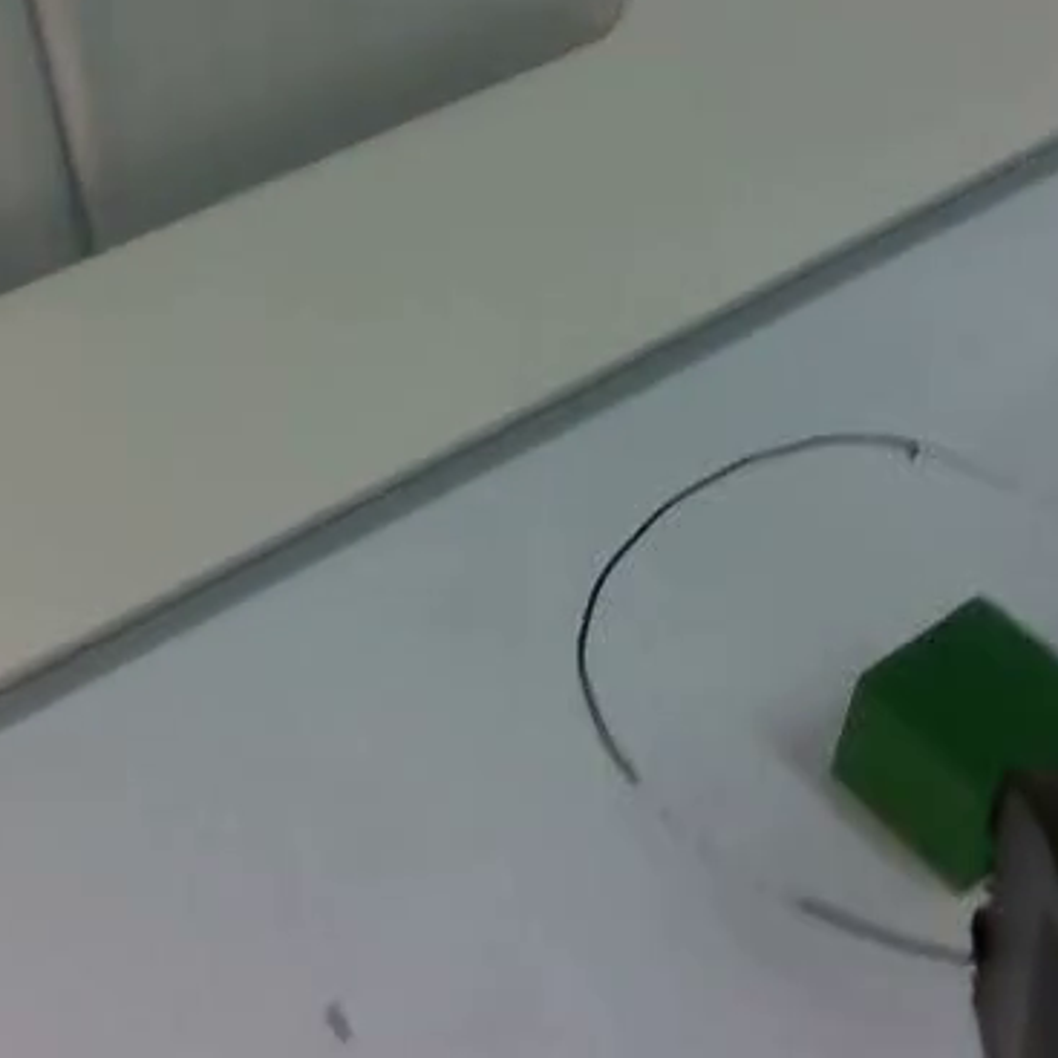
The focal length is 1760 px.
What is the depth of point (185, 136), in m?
0.73
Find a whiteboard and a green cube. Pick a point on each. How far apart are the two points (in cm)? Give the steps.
Whiteboard: at (318, 811), depth ≈ 50.9 cm
Green cube: at (975, 699), depth ≈ 47.0 cm
Difference across the image ≈ 18.0 cm
Depth difference = 50.9 - 47.0 = 3.9 cm
Straight-line distance = sqrt(difference across the image^2 + depth difference^2) = sqrt(18.0^2 + 3.9^2) = 18.4 cm
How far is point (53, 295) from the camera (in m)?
0.67
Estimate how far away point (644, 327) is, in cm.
65.3
